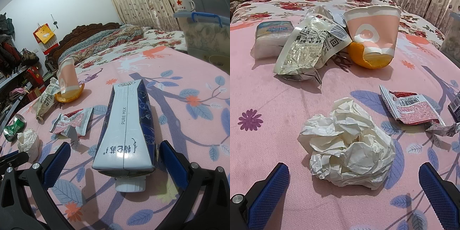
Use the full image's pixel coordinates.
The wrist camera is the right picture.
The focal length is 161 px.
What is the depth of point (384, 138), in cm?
11.6
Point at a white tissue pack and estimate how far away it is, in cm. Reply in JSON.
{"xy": [270, 37], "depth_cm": 17.3}
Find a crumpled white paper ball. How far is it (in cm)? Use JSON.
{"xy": [349, 145], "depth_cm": 10.9}
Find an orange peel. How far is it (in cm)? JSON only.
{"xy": [368, 61], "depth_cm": 21.7}
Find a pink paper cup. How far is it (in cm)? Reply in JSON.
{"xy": [373, 29], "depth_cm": 21.1}
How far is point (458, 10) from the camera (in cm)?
89.4
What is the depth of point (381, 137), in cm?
11.5
